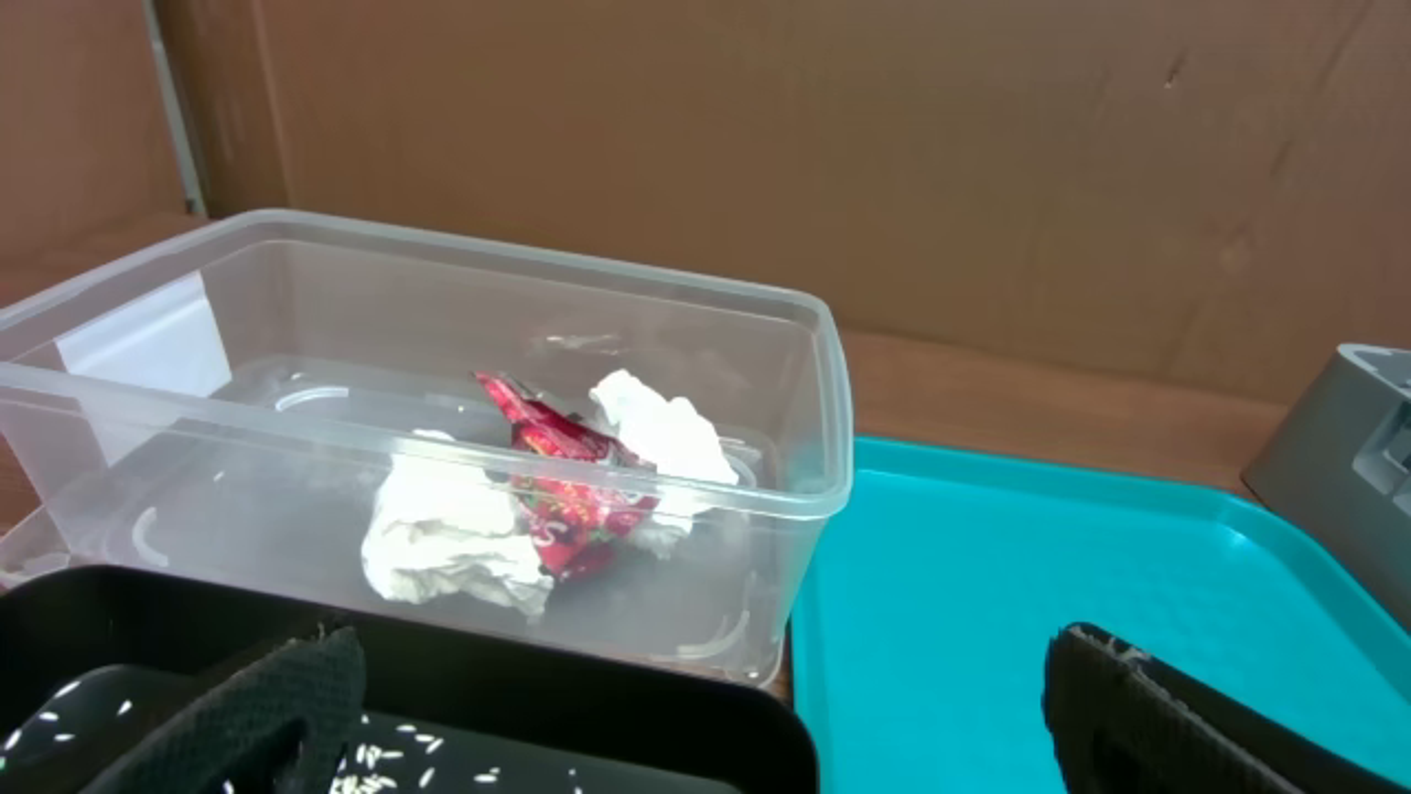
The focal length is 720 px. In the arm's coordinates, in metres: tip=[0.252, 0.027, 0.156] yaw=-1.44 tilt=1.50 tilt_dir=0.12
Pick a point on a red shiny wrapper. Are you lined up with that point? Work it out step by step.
Red shiny wrapper: pixel (580, 517)
Spot straight below the gripper: below the picture
Gap right in the picture ≈ -0.030 m
Gap up in the picture ≈ 0.124 m
Picture right, in the arm's axes = (cos(yaw), sin(yaw)) = (cos(-1.44), sin(-1.44)) = (0.130, -0.991)
Picture up, in the arm's axes = (-sin(yaw), cos(yaw)) = (0.991, 0.130)
Move = gap right × picture right + gap up × picture up = -0.030 × (0.130, -0.991) + 0.124 × (0.991, 0.130) = (0.119, 0.046) m
New position = tip + move = (0.252, 0.027) + (0.119, 0.046) = (0.371, 0.073) m
Length of the move = √(0.119² + 0.046²) = 0.128 m
Lined up (within 0.02 m)? 0.128 ≥ 0.02, so no
